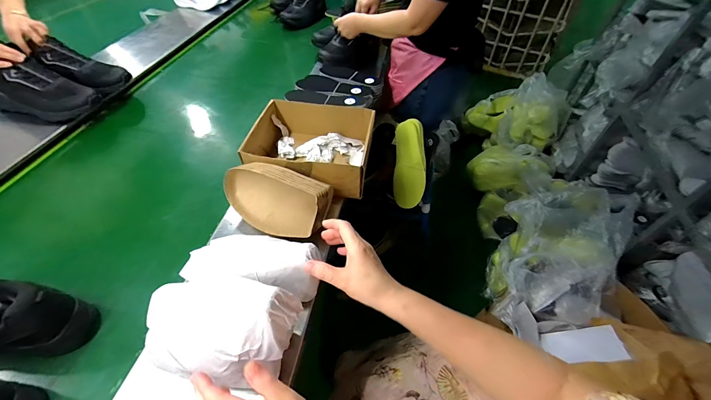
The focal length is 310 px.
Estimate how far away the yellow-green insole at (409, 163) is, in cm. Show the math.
Edges: (409, 119), (409, 208)
Physical size across the line of sight ≈ 30.1 cm
Size in the image = 208 - 119 = 89 px
Depth = focal length * physical size / size in the image = 310 * 30.1 / 89 = 104.8 cm
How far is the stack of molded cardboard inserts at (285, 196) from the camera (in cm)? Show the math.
Edges: (224, 177), (325, 216)
Physical size across the line of sight ≈ 21.2 cm
Size in the image = sqrt((325 - 224)^2 + (216 - 177)^2) = 108 px
Depth = focal length * physical size / size in the image = 310 * 21.2 / 108 = 60.9 cm
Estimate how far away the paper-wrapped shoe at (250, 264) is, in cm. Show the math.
Edges: (189, 256), (319, 281)
Physical size across the line of sight ≈ 22.6 cm
Size in the image = sqrt((319 - 189)^2 + (281 - 256)^2) = 132 px
Depth = focal length * physical size / size in the image = 310 * 22.6 / 132 = 53.1 cm
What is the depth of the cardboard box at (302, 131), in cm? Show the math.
Edges: (245, 138), (368, 158)
Physical size across the line of sight ≈ 30.0 cm
Size in the image = sqrt((368 - 245)^2 + (158 - 138)^2) = 125 px
Depth = focal length * physical size / size in the image = 310 * 30.0 / 125 = 74.4 cm
